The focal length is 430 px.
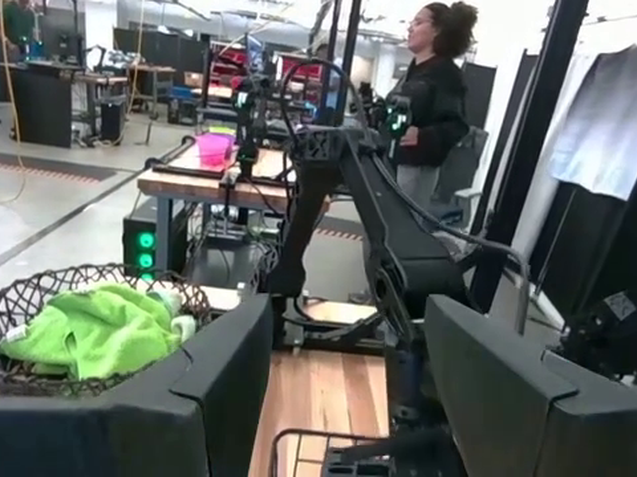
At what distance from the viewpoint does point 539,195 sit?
3487 mm

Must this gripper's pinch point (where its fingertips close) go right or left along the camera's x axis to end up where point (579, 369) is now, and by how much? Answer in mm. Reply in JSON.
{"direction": "right", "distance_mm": 33}

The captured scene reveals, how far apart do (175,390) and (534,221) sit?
12.792 ft

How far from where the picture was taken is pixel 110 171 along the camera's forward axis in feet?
15.363

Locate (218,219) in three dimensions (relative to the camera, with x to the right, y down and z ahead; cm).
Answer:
(-66.8, -12.7, 285.8)

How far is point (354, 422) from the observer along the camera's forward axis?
624 millimetres

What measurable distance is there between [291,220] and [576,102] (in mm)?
3505

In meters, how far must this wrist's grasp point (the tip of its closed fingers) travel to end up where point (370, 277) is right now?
0.298

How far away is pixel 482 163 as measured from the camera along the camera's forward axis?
345.7 centimetres

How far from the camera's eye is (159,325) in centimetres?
59.6

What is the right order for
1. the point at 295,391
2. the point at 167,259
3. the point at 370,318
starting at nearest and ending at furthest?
the point at 295,391, the point at 370,318, the point at 167,259

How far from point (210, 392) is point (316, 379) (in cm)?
67.8

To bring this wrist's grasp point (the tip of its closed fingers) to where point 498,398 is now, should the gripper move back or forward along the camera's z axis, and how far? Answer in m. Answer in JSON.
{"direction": "back", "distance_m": 0.036}

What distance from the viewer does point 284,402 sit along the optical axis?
0.644m

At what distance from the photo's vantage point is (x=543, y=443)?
62mm

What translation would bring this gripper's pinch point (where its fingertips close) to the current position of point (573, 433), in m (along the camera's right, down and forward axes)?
(0.024, 0.006, -0.053)

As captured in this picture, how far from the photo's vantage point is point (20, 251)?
9.022 feet

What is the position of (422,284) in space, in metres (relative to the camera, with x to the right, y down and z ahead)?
(0.088, 0.039, 0.366)

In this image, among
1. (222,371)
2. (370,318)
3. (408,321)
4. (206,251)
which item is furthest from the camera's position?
(206,251)

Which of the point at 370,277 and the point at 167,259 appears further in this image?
the point at 167,259

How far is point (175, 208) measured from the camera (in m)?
2.052

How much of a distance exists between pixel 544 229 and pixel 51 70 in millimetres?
5366

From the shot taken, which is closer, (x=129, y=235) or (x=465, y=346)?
(x=465, y=346)

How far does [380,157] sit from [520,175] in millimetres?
301

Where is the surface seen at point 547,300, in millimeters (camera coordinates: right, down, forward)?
(1737, 469, 3259)

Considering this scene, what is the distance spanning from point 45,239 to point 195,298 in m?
2.769

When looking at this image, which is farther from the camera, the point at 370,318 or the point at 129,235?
the point at 129,235
